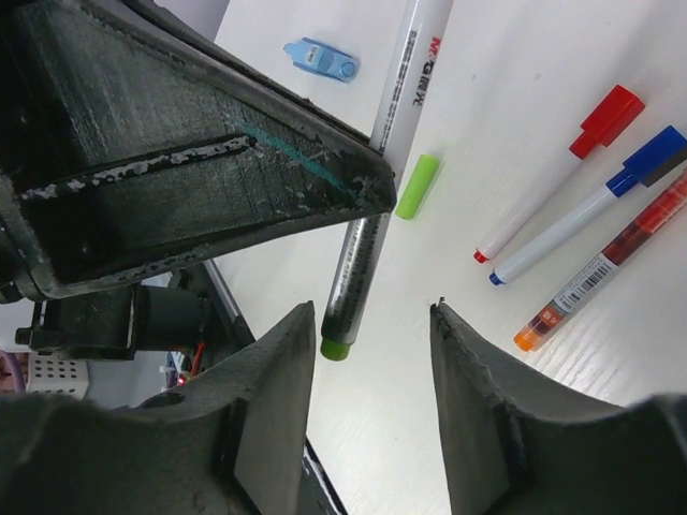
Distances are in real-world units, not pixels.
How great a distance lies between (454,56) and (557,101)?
84mm

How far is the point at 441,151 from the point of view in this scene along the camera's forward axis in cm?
28.2

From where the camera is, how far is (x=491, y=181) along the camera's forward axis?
251mm

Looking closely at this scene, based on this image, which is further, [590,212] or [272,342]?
[590,212]

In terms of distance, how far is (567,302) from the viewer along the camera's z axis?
20.1 centimetres

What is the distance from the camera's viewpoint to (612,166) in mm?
201

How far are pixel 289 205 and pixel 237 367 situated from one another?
0.040 meters

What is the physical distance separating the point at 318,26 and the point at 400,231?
22.9cm

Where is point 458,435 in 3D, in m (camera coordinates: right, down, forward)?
(0.022, 0.034, 0.086)

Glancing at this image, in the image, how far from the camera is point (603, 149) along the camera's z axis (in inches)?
8.07

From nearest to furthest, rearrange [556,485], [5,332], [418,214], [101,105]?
[556,485] → [101,105] → [418,214] → [5,332]

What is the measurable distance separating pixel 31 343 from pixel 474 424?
0.391 metres

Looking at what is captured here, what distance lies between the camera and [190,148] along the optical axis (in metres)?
0.107

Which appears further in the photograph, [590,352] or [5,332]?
[5,332]

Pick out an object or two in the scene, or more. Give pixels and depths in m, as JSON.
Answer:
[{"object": "green cap", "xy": [418, 186], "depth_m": 0.283}]

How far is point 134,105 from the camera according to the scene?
104mm

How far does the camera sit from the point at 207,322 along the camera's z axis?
46.2 centimetres

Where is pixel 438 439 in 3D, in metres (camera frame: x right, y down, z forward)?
(0.053, 0.100, 0.251)
